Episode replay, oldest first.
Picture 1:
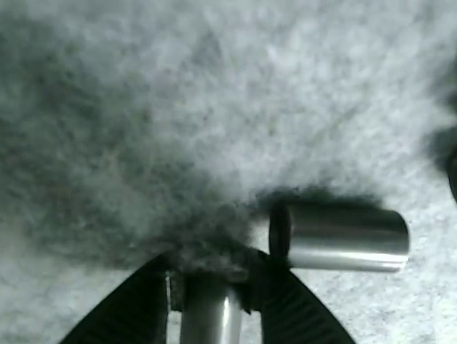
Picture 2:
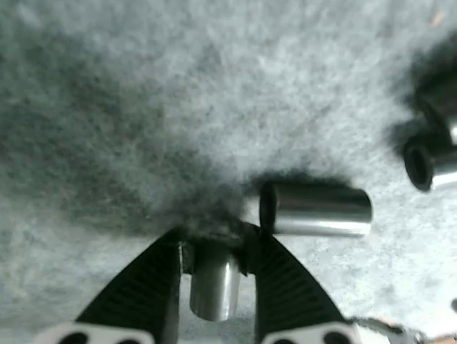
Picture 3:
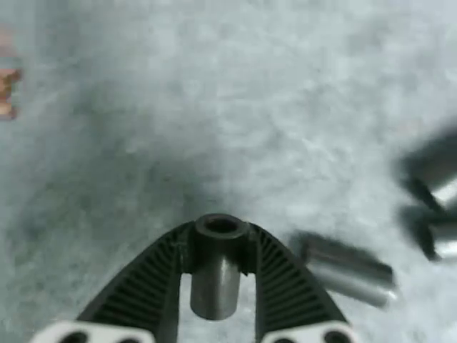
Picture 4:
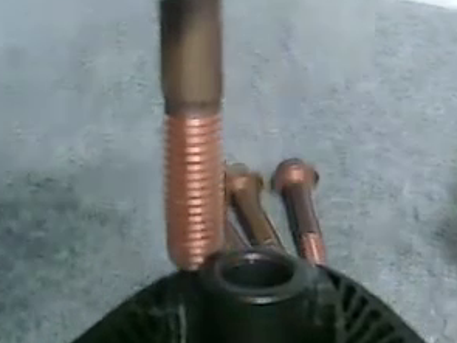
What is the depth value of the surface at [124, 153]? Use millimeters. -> 340 mm
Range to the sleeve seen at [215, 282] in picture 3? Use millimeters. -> 109 mm
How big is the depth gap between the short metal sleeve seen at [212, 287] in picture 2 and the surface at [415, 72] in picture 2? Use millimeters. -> 23 mm
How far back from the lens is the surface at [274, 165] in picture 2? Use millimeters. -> 103 mm
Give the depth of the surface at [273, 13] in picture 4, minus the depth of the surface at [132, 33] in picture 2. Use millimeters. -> 393 mm
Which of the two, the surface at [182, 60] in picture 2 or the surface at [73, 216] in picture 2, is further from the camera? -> the surface at [73, 216] in picture 2
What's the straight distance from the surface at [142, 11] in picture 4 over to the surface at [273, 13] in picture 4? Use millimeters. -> 87 mm
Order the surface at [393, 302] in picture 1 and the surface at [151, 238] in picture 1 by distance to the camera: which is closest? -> the surface at [151, 238] in picture 1
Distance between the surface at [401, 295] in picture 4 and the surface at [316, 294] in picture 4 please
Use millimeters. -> 154 mm
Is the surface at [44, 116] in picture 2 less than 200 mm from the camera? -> yes
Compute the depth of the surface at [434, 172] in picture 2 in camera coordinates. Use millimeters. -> 96 mm
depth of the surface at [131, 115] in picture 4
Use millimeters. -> 367 mm
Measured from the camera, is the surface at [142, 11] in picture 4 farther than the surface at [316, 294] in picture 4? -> yes
